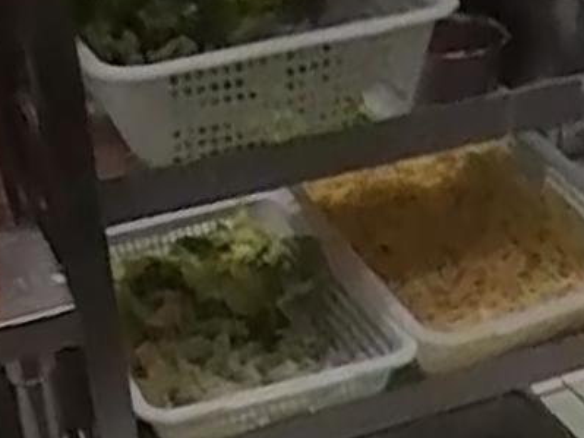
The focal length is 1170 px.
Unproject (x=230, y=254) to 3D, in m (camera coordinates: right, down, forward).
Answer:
(-0.082, 0.047, 1.553)

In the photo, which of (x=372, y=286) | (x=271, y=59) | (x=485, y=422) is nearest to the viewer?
(x=271, y=59)

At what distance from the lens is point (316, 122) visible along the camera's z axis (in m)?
1.084

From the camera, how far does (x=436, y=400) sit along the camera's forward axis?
1.367m

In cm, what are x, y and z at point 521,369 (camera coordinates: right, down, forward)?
(26.9, 17.7, 138.2)

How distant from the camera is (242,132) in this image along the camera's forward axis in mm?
1065

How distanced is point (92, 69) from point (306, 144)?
21.7cm

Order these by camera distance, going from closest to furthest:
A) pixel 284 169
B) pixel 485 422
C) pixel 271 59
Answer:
pixel 271 59 < pixel 284 169 < pixel 485 422

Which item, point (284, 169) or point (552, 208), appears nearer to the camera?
point (284, 169)

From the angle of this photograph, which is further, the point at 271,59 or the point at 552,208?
the point at 552,208

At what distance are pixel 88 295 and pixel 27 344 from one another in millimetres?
453

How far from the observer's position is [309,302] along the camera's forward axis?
1.469 metres

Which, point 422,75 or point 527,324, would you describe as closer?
point 422,75

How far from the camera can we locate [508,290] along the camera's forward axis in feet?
4.596

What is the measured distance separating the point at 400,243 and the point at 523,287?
16.6cm

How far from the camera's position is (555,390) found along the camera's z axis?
223.6cm

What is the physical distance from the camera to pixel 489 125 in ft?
3.918

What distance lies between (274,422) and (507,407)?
22.24 inches

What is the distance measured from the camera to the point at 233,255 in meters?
1.559

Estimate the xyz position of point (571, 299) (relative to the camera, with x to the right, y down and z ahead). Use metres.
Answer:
(0.309, 0.089, 1.305)

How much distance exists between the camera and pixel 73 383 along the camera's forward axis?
1.528m

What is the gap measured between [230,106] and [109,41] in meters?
0.204

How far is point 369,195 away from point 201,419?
1.600 ft
